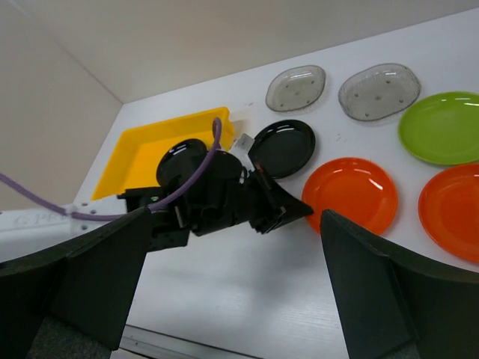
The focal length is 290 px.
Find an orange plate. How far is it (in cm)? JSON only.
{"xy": [353, 187], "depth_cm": 51.3}
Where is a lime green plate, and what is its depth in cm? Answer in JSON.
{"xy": [439, 126], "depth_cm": 49.5}
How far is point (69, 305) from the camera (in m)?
0.081
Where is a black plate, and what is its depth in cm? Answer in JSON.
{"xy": [283, 147], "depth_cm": 62.9}
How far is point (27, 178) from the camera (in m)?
0.804
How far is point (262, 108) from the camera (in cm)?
73.1
